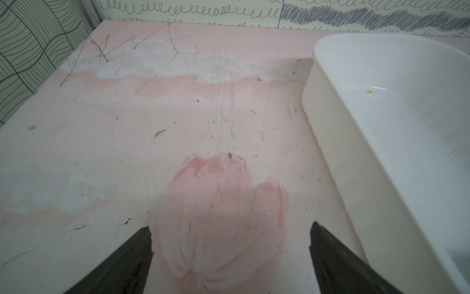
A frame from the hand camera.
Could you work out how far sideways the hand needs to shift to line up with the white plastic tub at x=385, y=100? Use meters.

Right by 0.207 m.

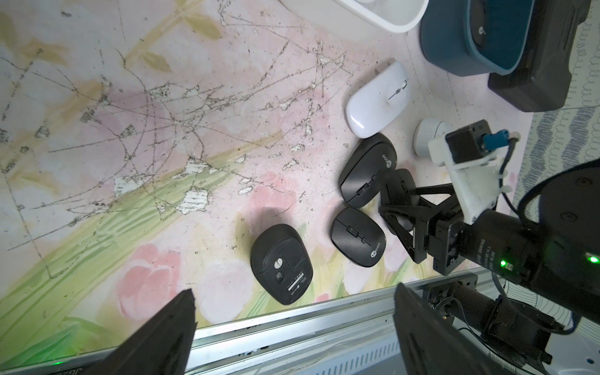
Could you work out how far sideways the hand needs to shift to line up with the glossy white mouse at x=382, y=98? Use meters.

Right by 0.105 m.

